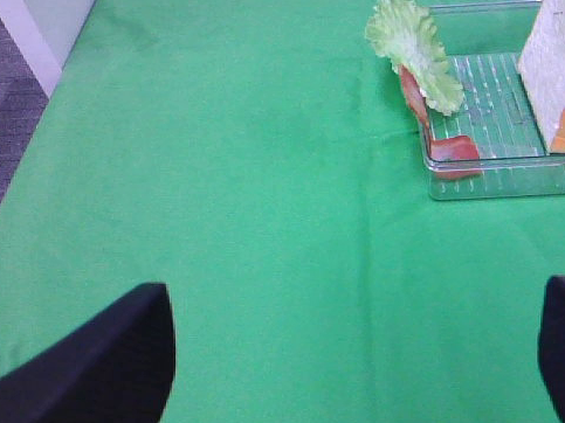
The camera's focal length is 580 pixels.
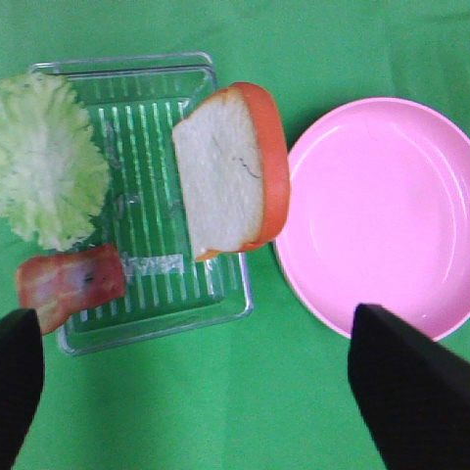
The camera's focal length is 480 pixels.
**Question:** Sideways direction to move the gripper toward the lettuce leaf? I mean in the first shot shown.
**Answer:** right

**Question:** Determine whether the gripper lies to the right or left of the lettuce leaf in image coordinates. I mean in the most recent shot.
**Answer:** right

